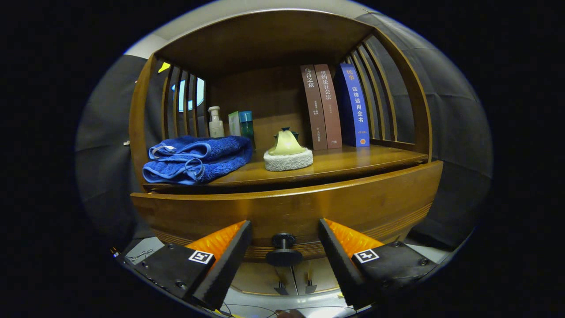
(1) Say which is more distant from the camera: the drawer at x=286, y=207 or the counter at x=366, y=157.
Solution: The counter
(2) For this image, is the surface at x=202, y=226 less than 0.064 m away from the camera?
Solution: No
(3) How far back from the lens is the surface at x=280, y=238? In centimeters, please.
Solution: Around 13 cm
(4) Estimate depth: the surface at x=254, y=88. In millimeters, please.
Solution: Around 447 mm
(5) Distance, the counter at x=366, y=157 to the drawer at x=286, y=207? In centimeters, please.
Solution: Around 16 cm
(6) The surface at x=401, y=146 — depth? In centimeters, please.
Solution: Around 23 cm
